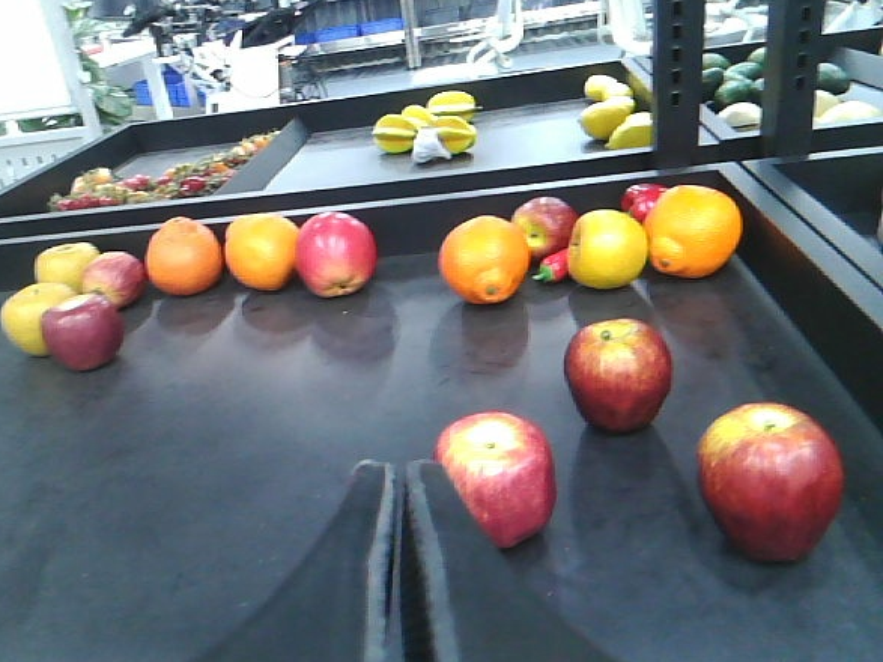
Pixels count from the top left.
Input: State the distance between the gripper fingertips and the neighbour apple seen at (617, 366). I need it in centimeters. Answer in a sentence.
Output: Distance from the claw tips to the neighbour apple seen at (617, 366) is estimated at 43.1cm.
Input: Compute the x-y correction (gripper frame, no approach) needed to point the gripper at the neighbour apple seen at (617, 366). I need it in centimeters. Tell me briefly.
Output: Go 15.9cm right and 13.9cm down.
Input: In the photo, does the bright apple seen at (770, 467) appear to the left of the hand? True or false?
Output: False.
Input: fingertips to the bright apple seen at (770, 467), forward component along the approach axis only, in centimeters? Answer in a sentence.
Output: Counting only the direction the gripper points, the bright apple seen at (770, 467) is ahead of the jaw tips by 24.2cm.
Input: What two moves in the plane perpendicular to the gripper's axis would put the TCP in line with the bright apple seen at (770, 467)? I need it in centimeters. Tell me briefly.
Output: The gripper should go 20.2cm right and 13.9cm down.
